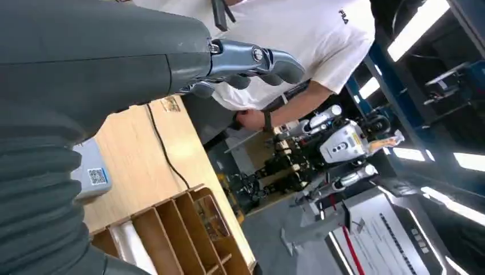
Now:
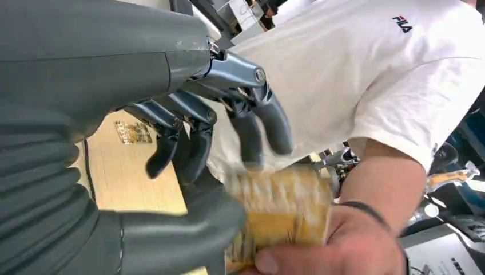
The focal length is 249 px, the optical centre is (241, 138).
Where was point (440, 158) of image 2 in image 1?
[378, 128]
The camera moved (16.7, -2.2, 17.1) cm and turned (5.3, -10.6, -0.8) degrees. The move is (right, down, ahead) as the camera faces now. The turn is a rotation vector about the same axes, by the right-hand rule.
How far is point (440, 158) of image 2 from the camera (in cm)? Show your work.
In image 1: (378, 128)
Lens distortion: small
Corrected for the turn = (378, 128) rotated by (-5.3, 10.6, 0.8) degrees = (446, 154)
Shift in x = 446 - 440 = 6 px, too small to triangulate
Depth by eye ≈ 176.5 cm
